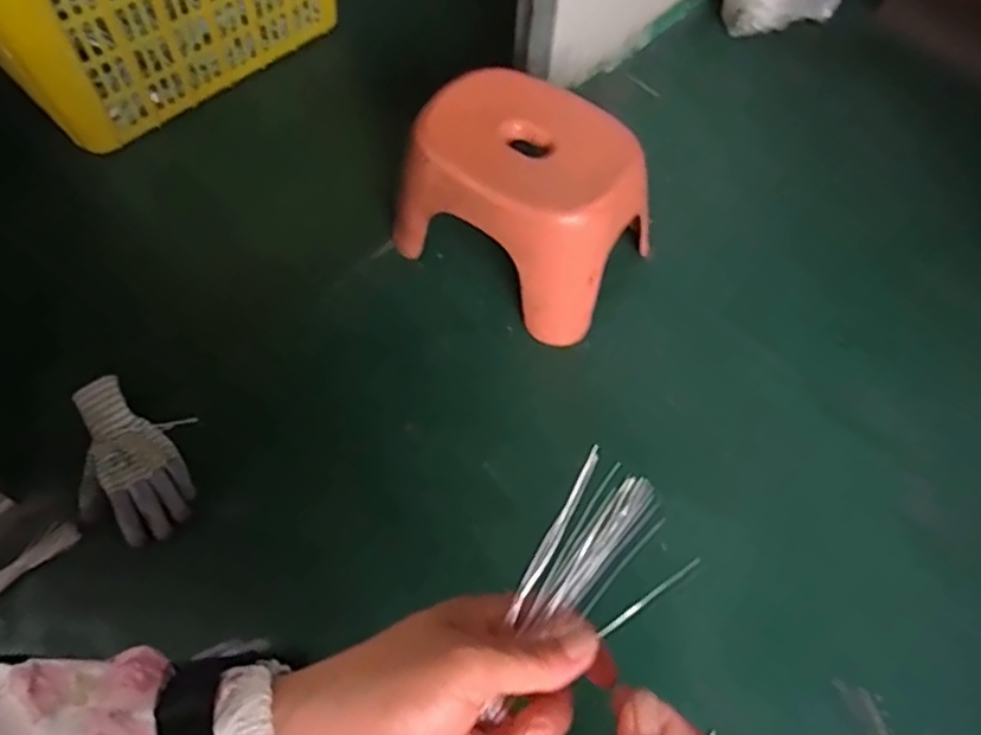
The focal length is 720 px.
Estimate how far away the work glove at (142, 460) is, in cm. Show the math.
Edges: (117, 376), (118, 525)
True span: about 16.8 cm
Span in pixels = sqrt((118 - 117)^2 + (525 - 376)^2) = 149 px
Distance from the camera = focal length * true span / span in pixels = 720 * 16.8 / 149 = 81.2 cm
